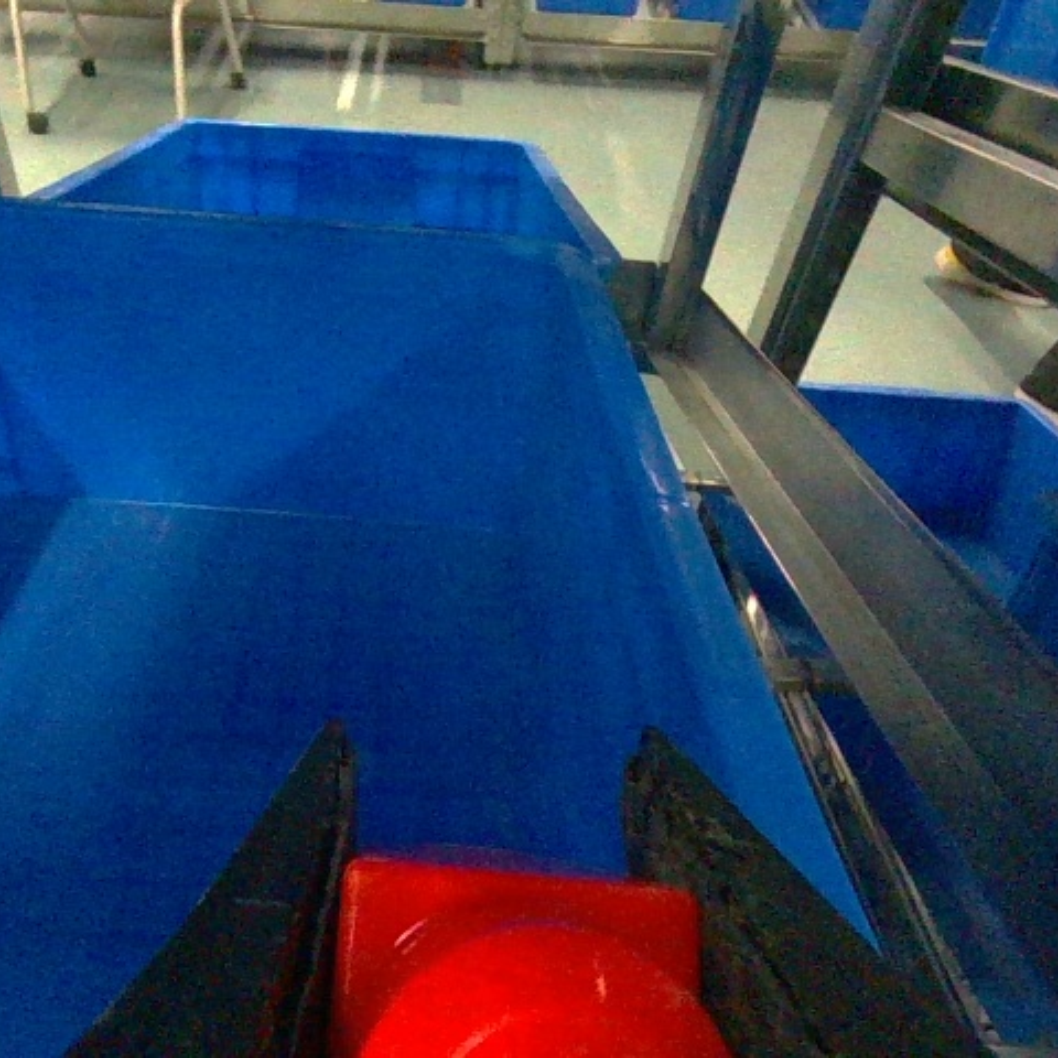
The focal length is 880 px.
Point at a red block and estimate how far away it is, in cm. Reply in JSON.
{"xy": [461, 959], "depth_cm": 6.6}
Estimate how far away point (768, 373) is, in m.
0.684
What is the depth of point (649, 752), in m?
0.088
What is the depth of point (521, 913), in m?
0.073
